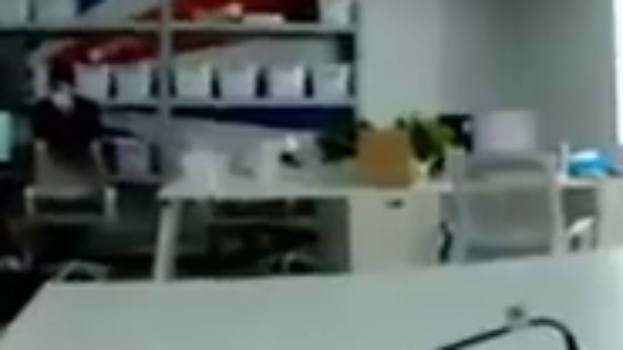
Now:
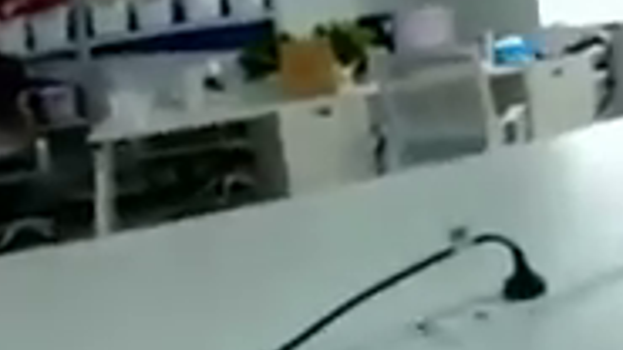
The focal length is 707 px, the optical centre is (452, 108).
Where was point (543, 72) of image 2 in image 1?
[616, 189]
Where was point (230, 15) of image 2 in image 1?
[313, 96]
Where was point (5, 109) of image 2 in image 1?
[78, 151]
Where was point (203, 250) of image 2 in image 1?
[266, 305]
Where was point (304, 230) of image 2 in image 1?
[363, 298]
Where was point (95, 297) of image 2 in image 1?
[155, 330]
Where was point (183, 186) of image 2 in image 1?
[245, 255]
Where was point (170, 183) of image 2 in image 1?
[232, 250]
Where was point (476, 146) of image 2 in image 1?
[540, 250]
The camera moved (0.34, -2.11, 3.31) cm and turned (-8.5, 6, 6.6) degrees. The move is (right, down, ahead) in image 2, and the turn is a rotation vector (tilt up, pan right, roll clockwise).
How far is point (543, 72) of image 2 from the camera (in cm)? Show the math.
Same point in image 1: (616, 189)
Lens distortion: small
Corrected for the turn = (616, 189) rotated by (8.5, -6, -6.6) degrees = (541, 69)
Shift in y = 69 - 72 = -3 px, too small to triangulate
Depth by eye ≈ 347.1 cm
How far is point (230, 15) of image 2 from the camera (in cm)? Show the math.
Same point in image 1: (313, 96)
Lens distortion: too large to triangulate
Depth by eye ≈ 489.9 cm
